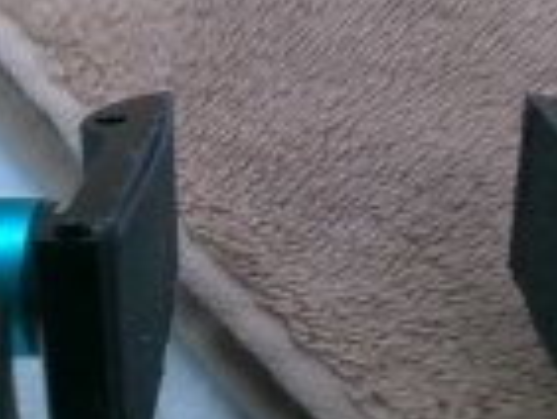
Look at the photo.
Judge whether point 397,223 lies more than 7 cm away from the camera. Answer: yes
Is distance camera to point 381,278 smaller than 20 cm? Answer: yes
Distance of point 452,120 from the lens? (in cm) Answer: 12.3
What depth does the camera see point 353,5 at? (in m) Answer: 0.137
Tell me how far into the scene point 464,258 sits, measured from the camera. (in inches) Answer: 4.3
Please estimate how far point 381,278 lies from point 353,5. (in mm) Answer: 52
